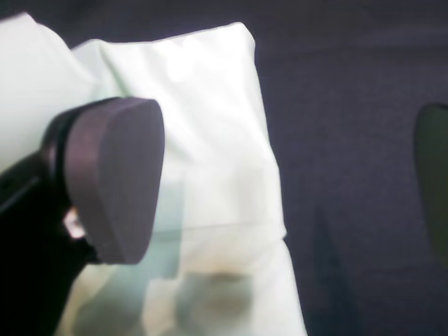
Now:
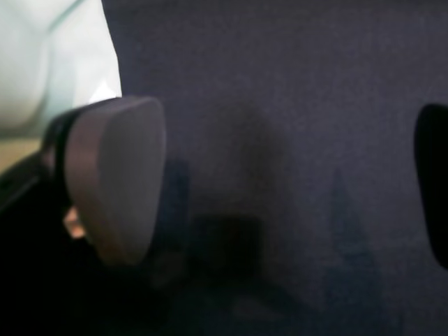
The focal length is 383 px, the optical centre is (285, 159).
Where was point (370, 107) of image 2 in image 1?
[415, 139]
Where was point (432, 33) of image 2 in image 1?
out of view
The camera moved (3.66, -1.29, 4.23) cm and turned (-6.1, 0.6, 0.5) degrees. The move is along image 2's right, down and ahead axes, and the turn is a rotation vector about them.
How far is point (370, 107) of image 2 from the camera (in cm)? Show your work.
Match in image 1: (415, 139)
Lens distortion: small
Corrected for the turn = (415, 139) rotated by (6.1, -0.6, -0.5) degrees = (412, 97)
Parallax in x = 412 - 370 = 42 px
Pixels from centre = 412 - 285 = 127 px
Depth = (focal length · move right - pixels from centre · move ahead) / parallax = (383 · 3.66 - 127 · 4.23) / 42 = (1401.78 - 537.21) / 42 = 864.57 / 42 = 20.6 cm
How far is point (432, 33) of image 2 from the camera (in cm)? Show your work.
Match in image 1: out of view, so can't triangulate
Depth by eye ≈ 21.0 cm
